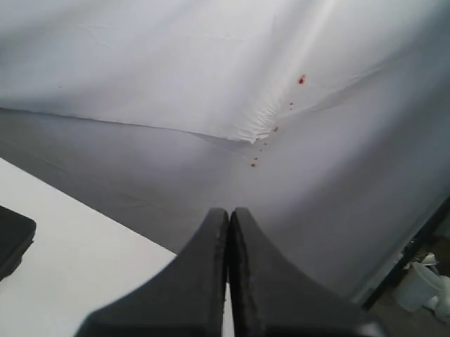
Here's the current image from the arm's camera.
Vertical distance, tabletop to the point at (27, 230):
6 cm
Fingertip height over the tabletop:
38 cm
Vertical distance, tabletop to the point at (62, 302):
0 cm
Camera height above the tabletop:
45 cm
